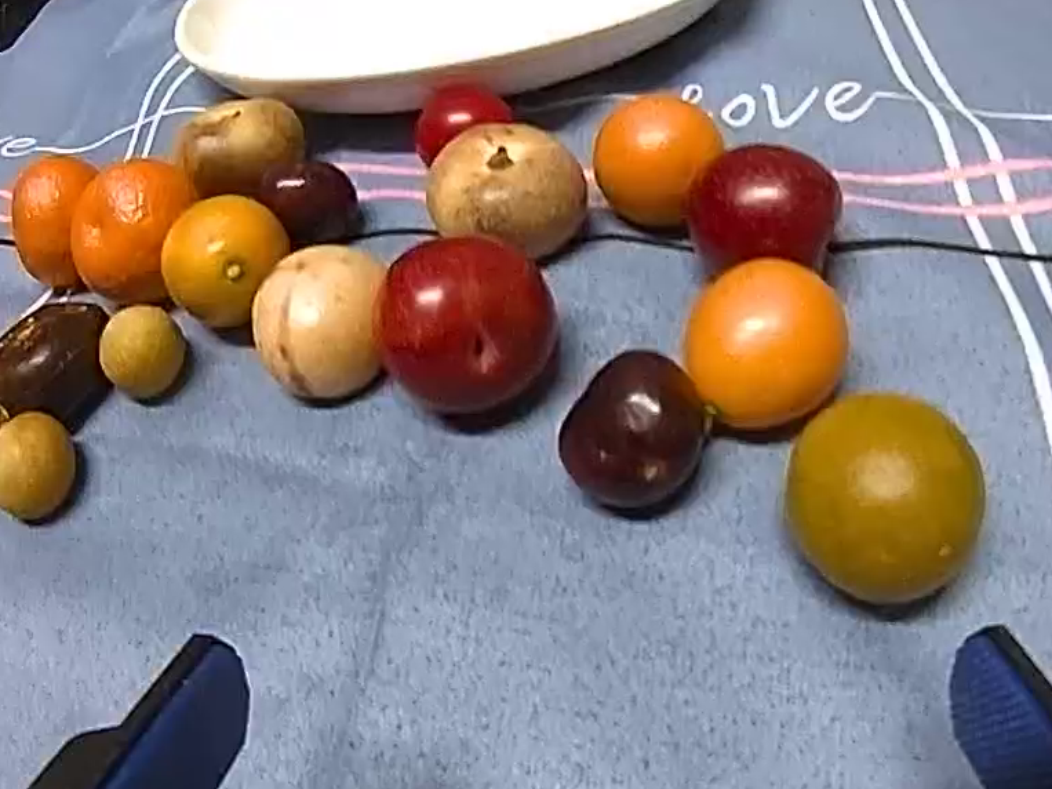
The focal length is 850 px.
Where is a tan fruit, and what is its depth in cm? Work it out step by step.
Position in the image: (319, 302)
Opposite edges: (313, 399), (320, 246)
Size in the image = sqrt((320 - 313)^2 + (399 - 246)^2) = 153 px
Real size: about 3.8 cm
Depth = focal length * real size / size in the image = 850 * 3.8 / 153 = 21.1 cm
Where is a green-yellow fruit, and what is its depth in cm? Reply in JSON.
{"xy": [885, 495], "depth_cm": 14.0}
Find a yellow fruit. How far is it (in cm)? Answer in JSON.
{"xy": [218, 253], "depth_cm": 20.4}
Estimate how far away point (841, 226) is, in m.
0.223
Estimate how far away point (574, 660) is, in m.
0.155
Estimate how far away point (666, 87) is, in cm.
28.2
